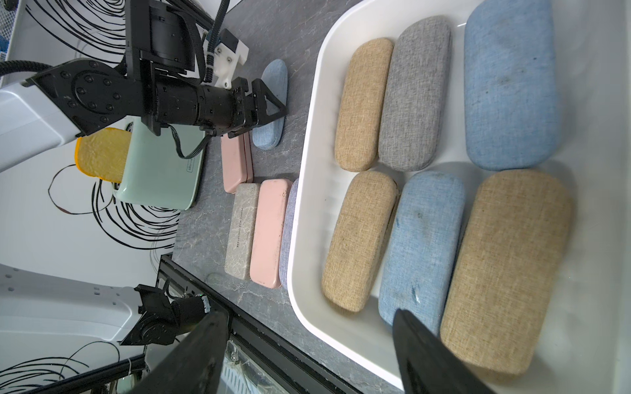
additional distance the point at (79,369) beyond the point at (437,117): 35.2 centimeters
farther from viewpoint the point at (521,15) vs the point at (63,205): The point at (63,205)
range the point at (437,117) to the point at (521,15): 9.2 centimeters
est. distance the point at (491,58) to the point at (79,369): 100.7 centimeters
